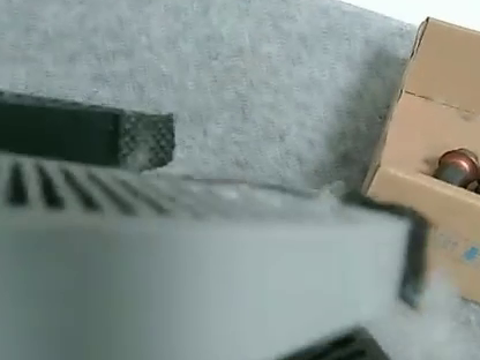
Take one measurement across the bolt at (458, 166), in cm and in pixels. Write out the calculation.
Physical size ≈ 1.8 cm
Edges: (439, 159), (475, 173)
Size in pixels = sqrt((475 - 439)^2 + (173 - 159)^2) = 39 px
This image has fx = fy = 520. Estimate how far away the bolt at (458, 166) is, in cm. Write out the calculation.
Depth = focal length * physical size / size in pixels = 520 * 1.8 / 39 = 24.0 cm
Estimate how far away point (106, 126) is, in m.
0.116
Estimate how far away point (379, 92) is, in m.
0.330
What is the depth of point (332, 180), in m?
0.264
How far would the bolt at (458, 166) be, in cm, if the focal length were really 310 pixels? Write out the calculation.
Depth = focal length * physical size / size in pixels = 310 * 1.8 / 39 = 14.3 cm
